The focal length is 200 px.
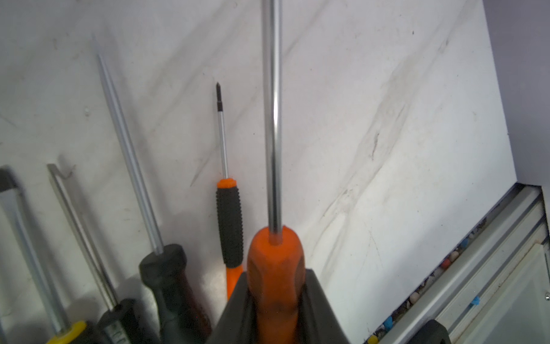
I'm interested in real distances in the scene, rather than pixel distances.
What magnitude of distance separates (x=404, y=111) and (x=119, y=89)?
0.20 meters

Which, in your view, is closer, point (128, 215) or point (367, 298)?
point (128, 215)

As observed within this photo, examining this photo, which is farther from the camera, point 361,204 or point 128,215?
point 361,204

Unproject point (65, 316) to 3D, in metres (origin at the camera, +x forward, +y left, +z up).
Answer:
(0.097, 0.099, -0.063)

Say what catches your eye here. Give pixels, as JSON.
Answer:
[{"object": "screwdriver", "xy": [272, 177]}]

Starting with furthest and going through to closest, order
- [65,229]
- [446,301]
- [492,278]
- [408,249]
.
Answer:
[492,278] → [446,301] → [408,249] → [65,229]

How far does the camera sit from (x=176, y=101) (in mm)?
111

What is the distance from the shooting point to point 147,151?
0.11 m

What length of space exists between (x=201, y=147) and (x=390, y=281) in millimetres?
182

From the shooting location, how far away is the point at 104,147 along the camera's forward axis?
101 millimetres

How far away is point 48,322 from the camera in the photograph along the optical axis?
99mm

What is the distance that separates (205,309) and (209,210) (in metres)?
0.06

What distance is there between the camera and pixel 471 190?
206 millimetres

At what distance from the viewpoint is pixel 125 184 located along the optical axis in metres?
0.10

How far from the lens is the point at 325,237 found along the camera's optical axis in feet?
0.49

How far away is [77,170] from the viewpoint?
0.10 m

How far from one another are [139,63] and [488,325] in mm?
384

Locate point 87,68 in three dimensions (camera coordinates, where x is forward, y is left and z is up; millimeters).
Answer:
(97, 90, 46)
